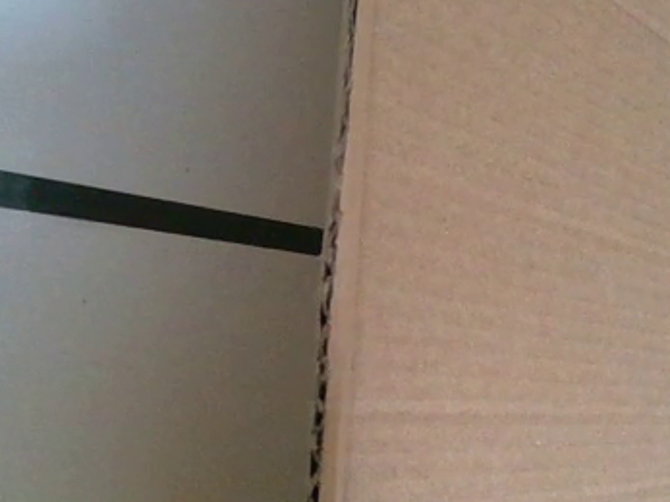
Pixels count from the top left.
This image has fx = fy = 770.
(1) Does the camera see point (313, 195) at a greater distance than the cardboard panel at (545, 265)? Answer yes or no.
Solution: no
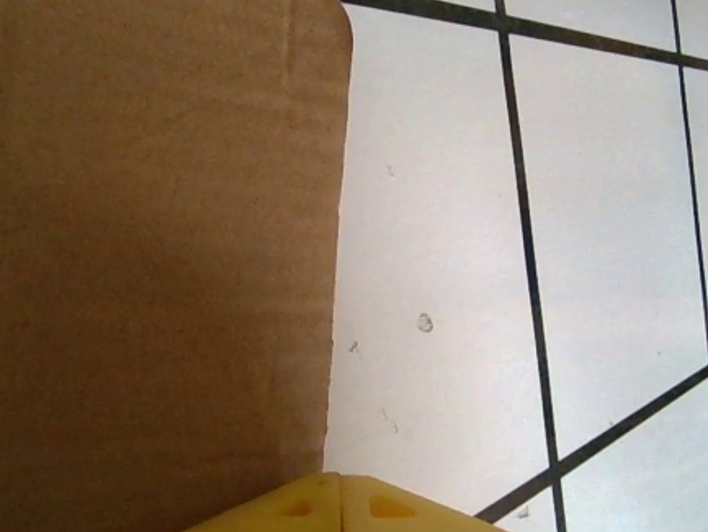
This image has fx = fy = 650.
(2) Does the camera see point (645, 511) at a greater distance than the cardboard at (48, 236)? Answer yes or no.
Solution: yes
